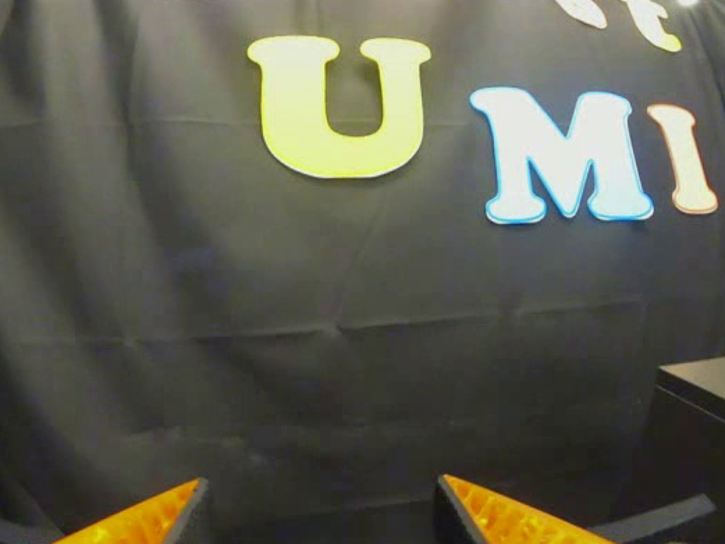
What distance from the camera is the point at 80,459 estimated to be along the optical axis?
1.696 feet

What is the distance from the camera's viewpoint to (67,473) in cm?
50.4

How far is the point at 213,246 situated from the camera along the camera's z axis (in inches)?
25.71

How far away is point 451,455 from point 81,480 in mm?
615

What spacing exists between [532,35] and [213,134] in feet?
2.25

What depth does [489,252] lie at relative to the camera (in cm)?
76.1

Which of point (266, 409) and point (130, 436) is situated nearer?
point (130, 436)

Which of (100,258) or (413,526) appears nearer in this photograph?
(100,258)

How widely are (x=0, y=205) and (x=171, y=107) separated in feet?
1.03

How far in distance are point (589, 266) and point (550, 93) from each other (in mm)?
392

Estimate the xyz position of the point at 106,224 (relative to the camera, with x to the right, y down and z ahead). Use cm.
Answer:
(-36.5, -8.4, 58.0)

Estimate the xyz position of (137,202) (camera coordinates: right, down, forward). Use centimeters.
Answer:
(-32.9, -12.3, 60.8)

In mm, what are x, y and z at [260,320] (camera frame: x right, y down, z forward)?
(-153, 83, 671)

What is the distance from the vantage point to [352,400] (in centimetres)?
70.3

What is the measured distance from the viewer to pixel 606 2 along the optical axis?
0.84 meters

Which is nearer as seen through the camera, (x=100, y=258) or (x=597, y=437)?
(x=100, y=258)

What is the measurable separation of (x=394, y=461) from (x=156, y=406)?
15.91 inches

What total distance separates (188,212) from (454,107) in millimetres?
503

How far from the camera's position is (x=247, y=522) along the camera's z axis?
0.63m

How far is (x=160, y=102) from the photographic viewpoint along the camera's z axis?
62.5 cm

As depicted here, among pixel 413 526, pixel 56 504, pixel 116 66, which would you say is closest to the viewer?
pixel 56 504

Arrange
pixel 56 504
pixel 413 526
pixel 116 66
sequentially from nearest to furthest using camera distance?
pixel 56 504, pixel 116 66, pixel 413 526

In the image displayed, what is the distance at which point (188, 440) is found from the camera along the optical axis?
0.61 m
